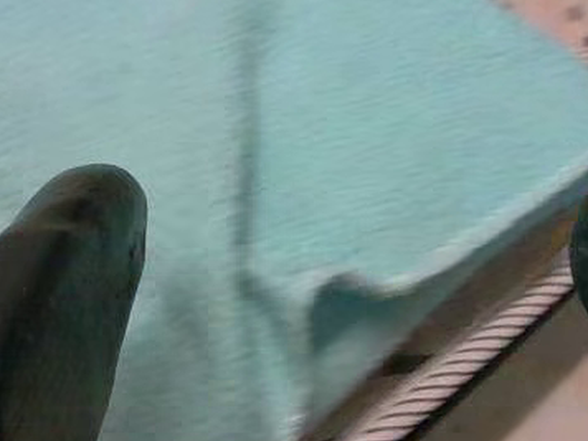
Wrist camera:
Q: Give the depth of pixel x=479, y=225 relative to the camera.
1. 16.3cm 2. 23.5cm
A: 1
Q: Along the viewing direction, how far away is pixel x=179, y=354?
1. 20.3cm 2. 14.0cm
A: 2
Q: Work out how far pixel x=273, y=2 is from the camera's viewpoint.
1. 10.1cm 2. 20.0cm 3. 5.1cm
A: 2
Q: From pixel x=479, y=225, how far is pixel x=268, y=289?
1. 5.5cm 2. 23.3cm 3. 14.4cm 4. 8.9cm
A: 1
